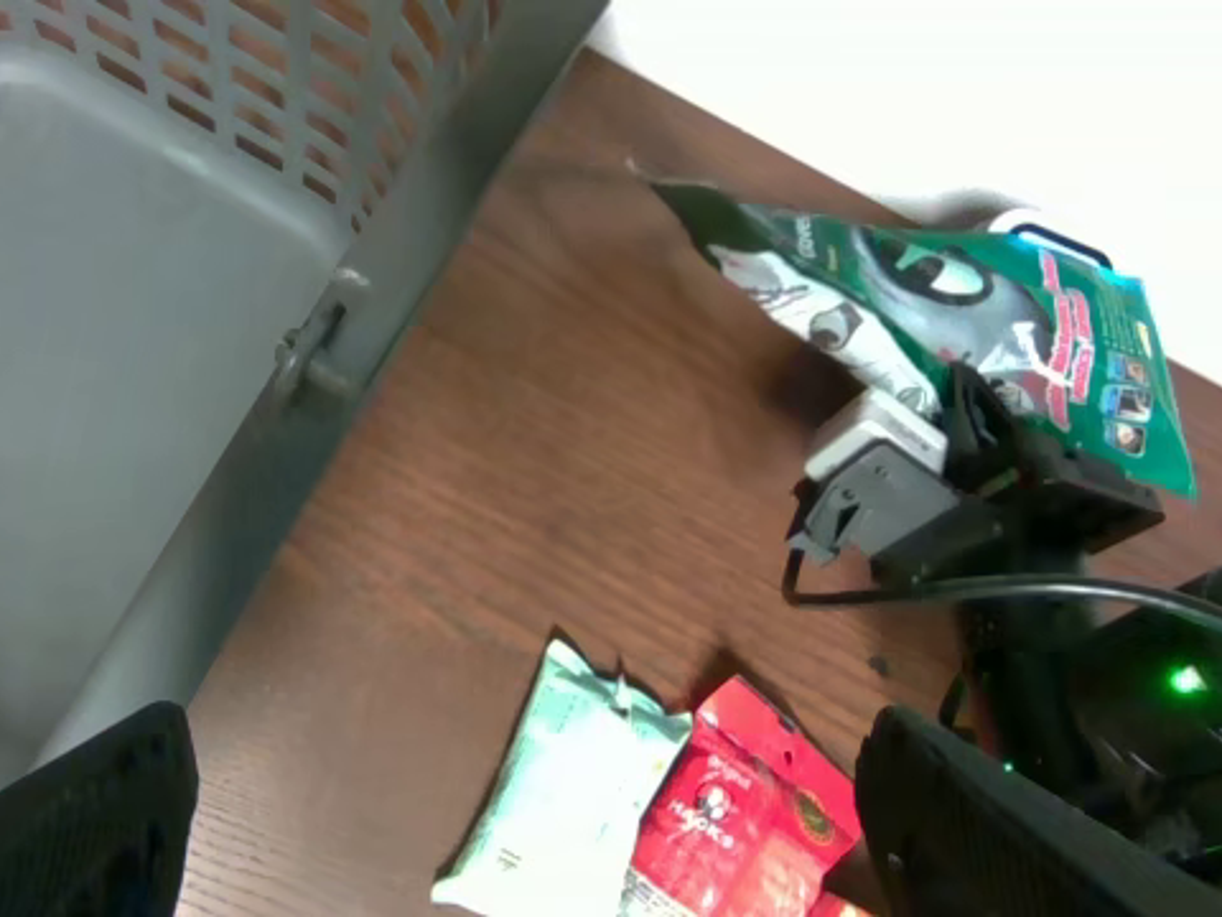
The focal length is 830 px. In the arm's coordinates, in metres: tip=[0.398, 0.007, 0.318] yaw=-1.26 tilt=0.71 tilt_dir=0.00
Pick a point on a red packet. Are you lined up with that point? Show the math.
Red packet: at (749, 829)
Spot straight below the gripper: (348, 663)
Error right in the image ~ 0.192 m
Error up in the image ~ -0.076 m
Image right, in the arm's axes = (cos(yaw), sin(yaw)) = (cos(-1.26), sin(-1.26)) = (0.306, -0.952)
Image up, in the arm's axes = (-sin(yaw), cos(yaw)) = (0.952, 0.306)
Move = error right * image right + error up * image up = 0.192 * (0.306, -0.952) + (-0.076) * (0.952, 0.306) = (-0.014, -0.206) m
Goal = tip + move = (0.398, 0.007) + (-0.014, -0.206) = (0.384, -0.199) m
Length of the move = sqrt((-0.014)**2 + (-0.206)**2) = 0.206 m
Lined up (within 0.02 m)? 0.206 >= 0.02, so no
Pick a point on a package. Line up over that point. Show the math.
Package: at (596, 747)
Spot straight below the gripper: (348, 663)
Error right in the image ~ 0.118 m
Error up in the image ~ -0.038 m
Image right, in the arm's axes = (cos(yaw), sin(yaw)) = (cos(-1.26), sin(-1.26)) = (0.306, -0.952)
Image up, in the arm's axes = (-sin(yaw), cos(yaw)) = (0.952, 0.306)
Move = error right * image right + error up * image up = 0.118 * (0.306, -0.952) + (-0.038) * (0.952, 0.306) = (0.000, -0.124) m
Goal = tip + move = (0.398, 0.007) + (0.000, -0.124) = (0.398, -0.117) m
Length of the move = sqrt(0.000**2 + (-0.124)**2) = 0.124 m
Lined up already (within 0.02 m)? 0.124 >= 0.02, so no
